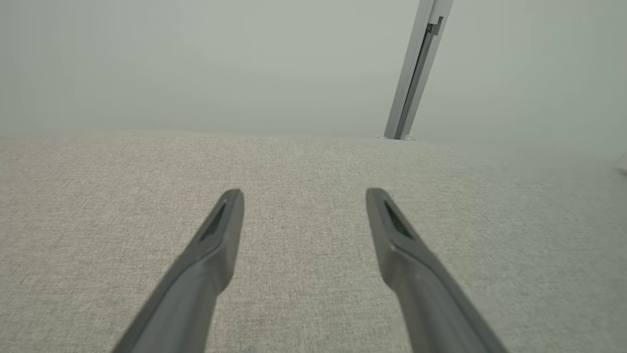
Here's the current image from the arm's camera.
**Question:** Measure how far the spot at [199, 320] and the spot at [107, 242] are from each other. (Unit: centimetres) Roughly is fine.
**Answer:** 18 centimetres

**Question:** Depth of the spot at [456, 71] minus depth of the spot at [330, 206], in centimetres? Roughly is fine.
**Answer:** 40 centimetres

**Question:** the spot at [199, 320] further than 4.2 centimetres from cam
**Answer:** yes

**Question:** Can you tell if the spot at [571, 48] is closer to the camera than the spot at [85, 243]?
**Answer:** no

**Question:** Give the depth of the spot at [107, 242] relative to the camera. (Unit: centimetres) Roughly is fine.
**Answer:** 21 centimetres

**Question:** Estimate how far from the lens the spot at [302, 276] is. (Unit: centimetres) Roughly is fine.
**Answer:** 20 centimetres

**Question:** How far is the spot at [456, 71] away from the spot at [85, 243], in centimetres? Roughly is fine.
**Answer:** 70 centimetres

